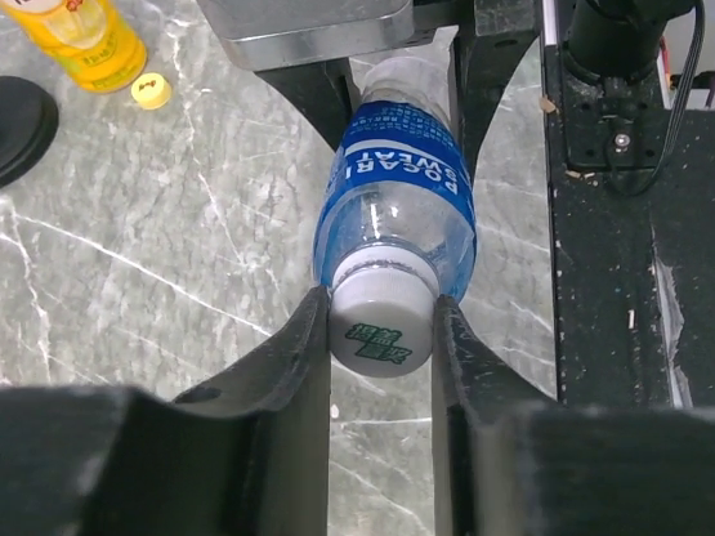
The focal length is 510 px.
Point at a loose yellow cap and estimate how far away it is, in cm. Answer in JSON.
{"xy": [152, 92], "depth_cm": 42.0}
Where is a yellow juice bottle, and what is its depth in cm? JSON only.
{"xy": [65, 10], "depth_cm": 36.9}
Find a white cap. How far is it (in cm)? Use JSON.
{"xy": [378, 330], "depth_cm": 13.0}
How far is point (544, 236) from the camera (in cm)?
34.0
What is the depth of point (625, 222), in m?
0.334
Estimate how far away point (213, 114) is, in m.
0.415
